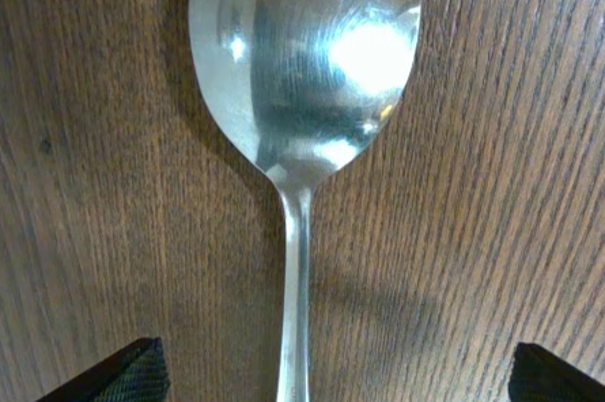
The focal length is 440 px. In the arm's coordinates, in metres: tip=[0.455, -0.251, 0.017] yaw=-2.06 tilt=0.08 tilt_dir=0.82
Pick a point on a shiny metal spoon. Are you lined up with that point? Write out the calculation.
Shiny metal spoon: at (306, 21)
Spot straight below the gripper: (340, 302)
Gap right in the picture ≈ -0.006 m
Gap up in the picture ≈ 0.068 m
Picture right, in the arm's axes = (cos(yaw), sin(yaw)) = (cos(-2.06), sin(-2.06)) = (-0.470, -0.883)
Picture up, in the arm's axes = (-sin(yaw), cos(yaw)) = (0.883, -0.470)
Move = gap right · picture right + gap up · picture up = -0.006 · (-0.470, -0.883) + 0.068 · (0.883, -0.470) = (0.063, -0.027) m
New position = tip + move = (0.455, -0.251) + (0.063, -0.027) = (0.518, -0.278) m
Length of the move = √(0.063² + (-0.027)²) = 0.069 m
Lined up (within 0.02 m)? 0.069 ≥ 0.02, so no
